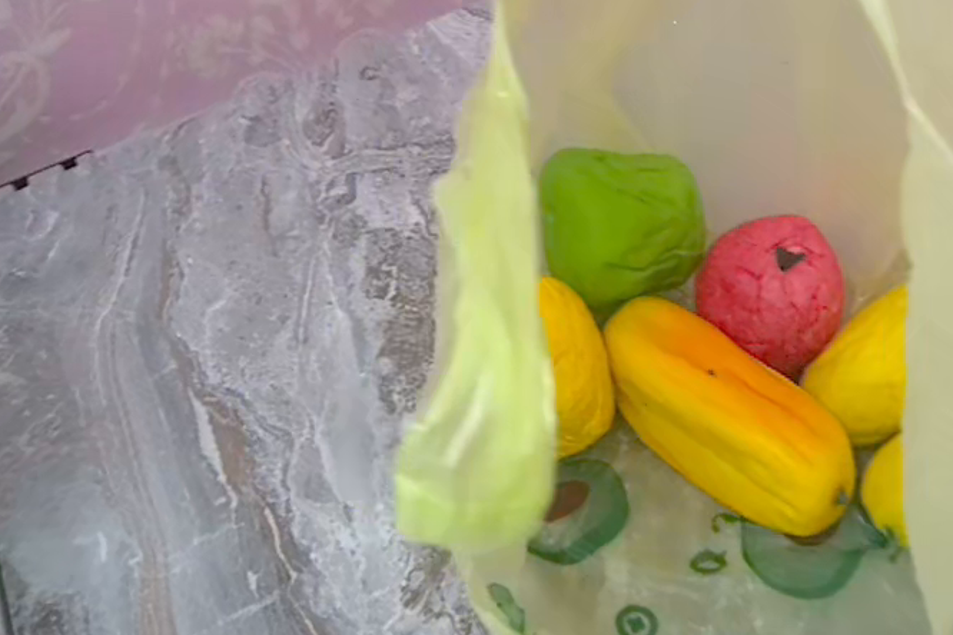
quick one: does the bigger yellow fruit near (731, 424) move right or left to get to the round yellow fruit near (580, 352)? Left.
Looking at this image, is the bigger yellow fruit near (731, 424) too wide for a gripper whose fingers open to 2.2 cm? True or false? True.
